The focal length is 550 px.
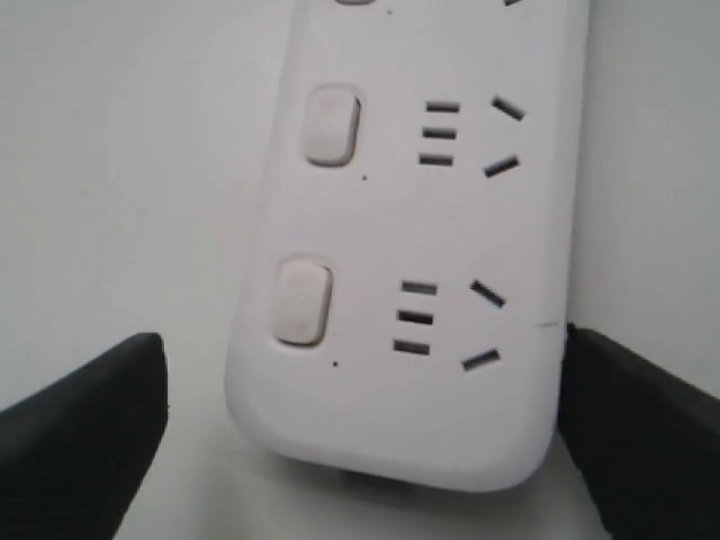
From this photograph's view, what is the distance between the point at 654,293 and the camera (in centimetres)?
14.1

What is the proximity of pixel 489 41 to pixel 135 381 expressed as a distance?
0.344 ft

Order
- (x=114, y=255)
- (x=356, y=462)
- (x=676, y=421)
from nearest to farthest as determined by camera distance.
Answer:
(x=676, y=421) → (x=356, y=462) → (x=114, y=255)

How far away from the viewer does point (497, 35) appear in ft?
0.419

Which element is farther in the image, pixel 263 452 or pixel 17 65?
pixel 17 65

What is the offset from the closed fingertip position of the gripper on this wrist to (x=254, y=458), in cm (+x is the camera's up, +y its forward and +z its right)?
(-2.4, 2.6, -2.9)

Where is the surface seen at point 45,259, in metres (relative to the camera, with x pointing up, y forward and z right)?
(-0.004, 0.169, -0.095)

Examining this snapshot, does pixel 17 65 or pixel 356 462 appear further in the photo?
pixel 17 65

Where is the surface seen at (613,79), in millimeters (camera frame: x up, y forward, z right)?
(46, 155, 71)

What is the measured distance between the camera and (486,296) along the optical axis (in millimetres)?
113

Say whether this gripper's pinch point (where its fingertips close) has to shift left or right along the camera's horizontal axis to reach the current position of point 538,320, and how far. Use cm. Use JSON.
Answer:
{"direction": "right", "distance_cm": 3.4}

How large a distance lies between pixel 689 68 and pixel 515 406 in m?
0.109

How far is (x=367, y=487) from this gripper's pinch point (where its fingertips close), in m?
0.035

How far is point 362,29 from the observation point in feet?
0.439

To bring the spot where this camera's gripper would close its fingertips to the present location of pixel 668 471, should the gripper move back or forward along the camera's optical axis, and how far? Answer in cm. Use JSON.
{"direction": "back", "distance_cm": 3.7}

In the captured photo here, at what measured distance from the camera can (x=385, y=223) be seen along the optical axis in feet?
0.395

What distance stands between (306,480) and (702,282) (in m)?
0.111

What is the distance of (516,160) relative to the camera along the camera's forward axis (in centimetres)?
12.0

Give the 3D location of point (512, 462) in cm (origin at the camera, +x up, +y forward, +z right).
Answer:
(-4.1, 10.6, 2.9)

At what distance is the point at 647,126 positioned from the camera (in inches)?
5.93

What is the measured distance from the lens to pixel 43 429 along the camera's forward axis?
78mm

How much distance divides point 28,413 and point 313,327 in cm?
5.2

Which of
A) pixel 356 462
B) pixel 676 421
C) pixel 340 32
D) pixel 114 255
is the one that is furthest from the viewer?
pixel 114 255

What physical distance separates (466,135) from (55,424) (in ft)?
0.308

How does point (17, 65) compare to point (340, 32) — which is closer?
point (340, 32)

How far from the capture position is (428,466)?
108 millimetres

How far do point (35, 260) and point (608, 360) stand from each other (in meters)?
0.160
